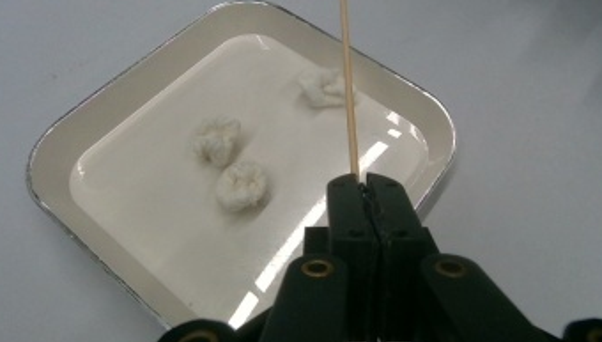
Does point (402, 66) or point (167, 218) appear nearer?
point (167, 218)

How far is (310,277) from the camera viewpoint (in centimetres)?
6.9

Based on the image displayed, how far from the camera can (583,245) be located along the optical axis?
16.5cm

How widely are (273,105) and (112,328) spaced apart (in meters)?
0.12

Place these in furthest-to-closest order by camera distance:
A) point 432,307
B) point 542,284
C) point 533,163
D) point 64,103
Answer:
point 64,103, point 533,163, point 542,284, point 432,307

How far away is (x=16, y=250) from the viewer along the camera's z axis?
0.558 feet

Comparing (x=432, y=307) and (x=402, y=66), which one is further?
(x=402, y=66)

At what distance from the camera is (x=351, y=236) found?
0.264ft

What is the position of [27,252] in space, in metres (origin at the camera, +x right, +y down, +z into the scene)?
(-0.117, 0.035, 0.170)

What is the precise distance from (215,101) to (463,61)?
0.14 metres

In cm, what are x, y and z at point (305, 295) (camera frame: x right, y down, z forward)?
(0.1, 2.1, 6.4)

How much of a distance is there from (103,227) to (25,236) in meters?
0.03

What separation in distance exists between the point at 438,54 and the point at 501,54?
3.8cm

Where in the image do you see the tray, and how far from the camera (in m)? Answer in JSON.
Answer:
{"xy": [429, 119], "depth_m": 0.187}

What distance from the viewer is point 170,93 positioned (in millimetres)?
208

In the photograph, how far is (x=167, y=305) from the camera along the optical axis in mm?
148

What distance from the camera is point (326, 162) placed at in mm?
186

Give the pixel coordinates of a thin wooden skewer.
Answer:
[349,96]

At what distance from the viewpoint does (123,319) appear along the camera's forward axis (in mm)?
155
